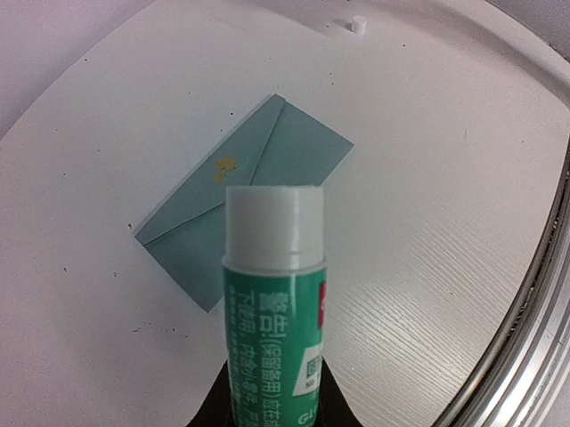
For point 349,110 versus the glue stick located at 274,311, closer to the camera is the glue stick located at 274,311.
The camera is separated from point 134,28 by 16.4 in.
The camera's distance to point 114,408 comes out to 9.1 in.
As far as I can tell, point 322,34 is 14.6 in from the camera.
